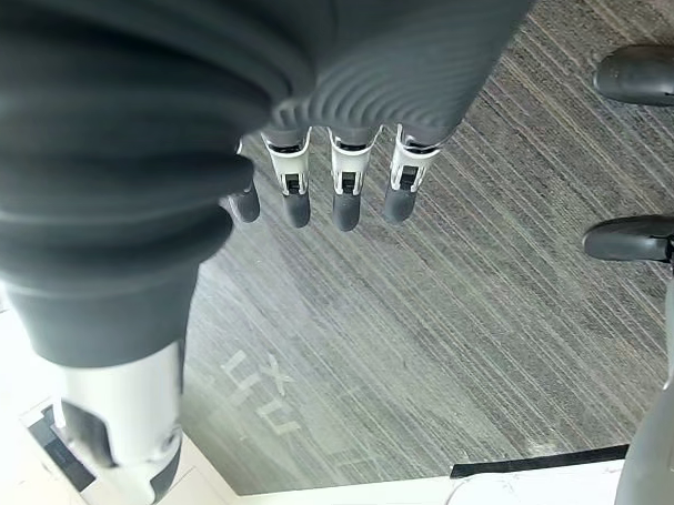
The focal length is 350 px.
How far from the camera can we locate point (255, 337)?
1.45m

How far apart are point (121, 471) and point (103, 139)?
0.07m

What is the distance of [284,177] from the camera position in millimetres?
168

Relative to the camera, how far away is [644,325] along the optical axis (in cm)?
62.7

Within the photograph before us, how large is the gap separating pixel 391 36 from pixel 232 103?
0.04 metres

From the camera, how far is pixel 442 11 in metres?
0.07

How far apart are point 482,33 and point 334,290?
0.97 m

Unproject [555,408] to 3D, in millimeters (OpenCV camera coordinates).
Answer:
(471, 340, 781)

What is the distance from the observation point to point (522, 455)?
89.1cm

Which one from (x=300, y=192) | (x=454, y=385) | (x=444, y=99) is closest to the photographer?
(x=444, y=99)

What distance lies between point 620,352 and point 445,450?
0.60 meters

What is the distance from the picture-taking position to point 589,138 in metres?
0.56

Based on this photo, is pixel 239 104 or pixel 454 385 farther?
pixel 454 385

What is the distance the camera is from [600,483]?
27.75 inches

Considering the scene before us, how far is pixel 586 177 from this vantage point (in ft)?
1.92

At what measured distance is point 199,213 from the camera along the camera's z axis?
0.06m

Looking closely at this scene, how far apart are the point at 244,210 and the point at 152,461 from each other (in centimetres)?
15.7

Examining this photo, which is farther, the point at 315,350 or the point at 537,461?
the point at 315,350

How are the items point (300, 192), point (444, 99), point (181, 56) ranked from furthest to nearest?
point (300, 192)
point (444, 99)
point (181, 56)

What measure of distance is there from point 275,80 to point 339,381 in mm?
1263

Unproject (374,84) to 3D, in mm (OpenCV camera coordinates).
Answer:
(9, -40, 87)

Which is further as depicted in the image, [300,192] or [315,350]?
[315,350]

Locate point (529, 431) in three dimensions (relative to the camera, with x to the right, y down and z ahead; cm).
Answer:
(45.1, 42.3, 84.6)
